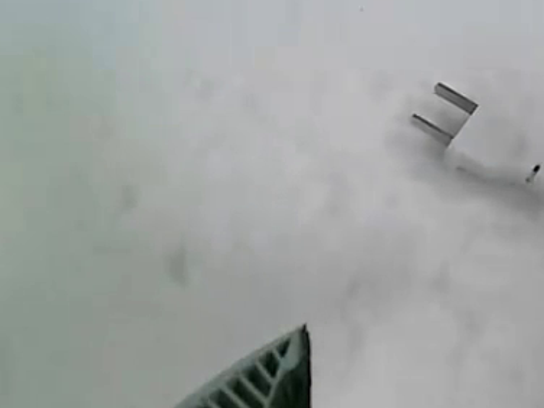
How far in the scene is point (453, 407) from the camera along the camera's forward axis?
0.518 ft

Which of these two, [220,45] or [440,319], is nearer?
[440,319]

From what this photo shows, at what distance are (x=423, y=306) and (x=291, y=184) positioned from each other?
0.047 meters

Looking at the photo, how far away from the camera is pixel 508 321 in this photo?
0.161 meters

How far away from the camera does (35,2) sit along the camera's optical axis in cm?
19.9

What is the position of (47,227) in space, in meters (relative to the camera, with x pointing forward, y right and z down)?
(0.182, -0.059, 0.006)

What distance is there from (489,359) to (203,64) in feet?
0.364

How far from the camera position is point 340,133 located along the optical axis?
0.586 ft

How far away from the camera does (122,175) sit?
0.600 feet

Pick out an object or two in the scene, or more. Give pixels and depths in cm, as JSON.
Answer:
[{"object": "loose plug", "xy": [470, 135], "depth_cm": 16.4}]

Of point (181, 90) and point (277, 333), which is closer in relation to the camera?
point (277, 333)

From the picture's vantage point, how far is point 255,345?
6.58 inches

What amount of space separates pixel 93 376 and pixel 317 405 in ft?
0.187

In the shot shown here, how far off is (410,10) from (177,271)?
0.318ft

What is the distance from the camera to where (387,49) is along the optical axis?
183mm

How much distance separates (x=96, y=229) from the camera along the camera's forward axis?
180 mm

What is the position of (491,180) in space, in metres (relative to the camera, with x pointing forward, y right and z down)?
(0.170, 0.058, -0.006)
